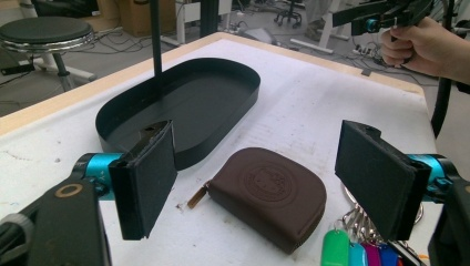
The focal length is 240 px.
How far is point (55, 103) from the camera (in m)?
0.37
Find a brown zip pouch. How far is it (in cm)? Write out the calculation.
Location: (272, 192)
Edges: (217, 173), (320, 221)
Apparent size = √((320 - 217)² + (221 - 173)²) = 114 px
Real size ≈ 10.8 cm
Distance from the camera = focal length · real size / apparent size = 240 · 10.8 / 114 = 22.7 cm
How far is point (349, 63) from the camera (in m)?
2.42
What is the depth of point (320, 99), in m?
0.45
